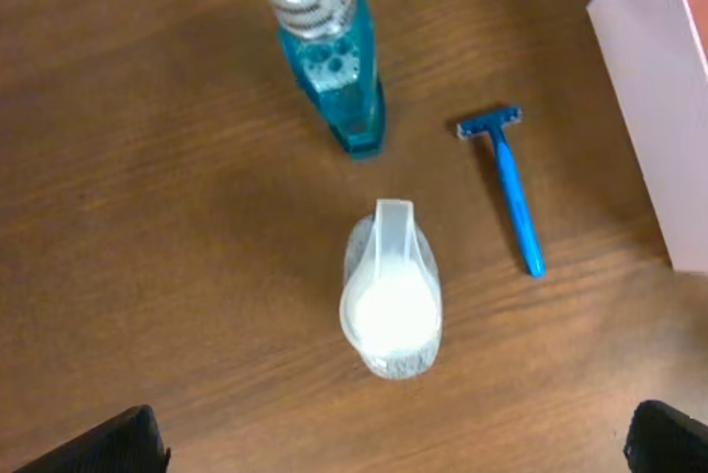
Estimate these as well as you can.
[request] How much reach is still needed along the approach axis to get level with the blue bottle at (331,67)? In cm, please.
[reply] about 14 cm
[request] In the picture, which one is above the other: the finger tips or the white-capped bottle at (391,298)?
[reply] the white-capped bottle at (391,298)
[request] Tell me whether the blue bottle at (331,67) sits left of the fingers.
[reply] yes
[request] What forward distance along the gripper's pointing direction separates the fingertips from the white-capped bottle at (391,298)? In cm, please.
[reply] about 7 cm
